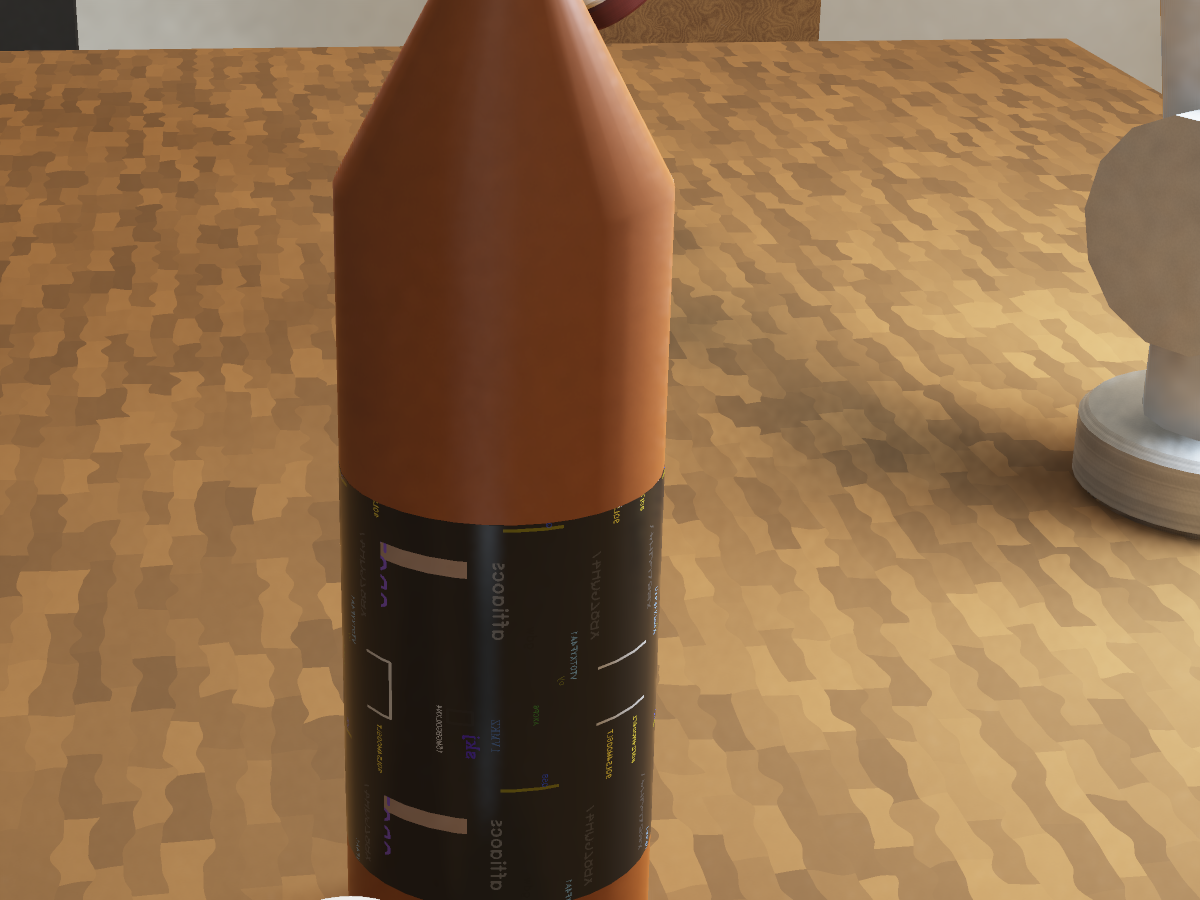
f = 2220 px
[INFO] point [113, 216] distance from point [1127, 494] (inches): 26.4
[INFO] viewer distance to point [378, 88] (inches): 65.6
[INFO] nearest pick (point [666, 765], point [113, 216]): point [666, 765]
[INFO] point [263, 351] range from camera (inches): 44.4
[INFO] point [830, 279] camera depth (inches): 49.6
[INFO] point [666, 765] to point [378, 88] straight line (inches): 39.5
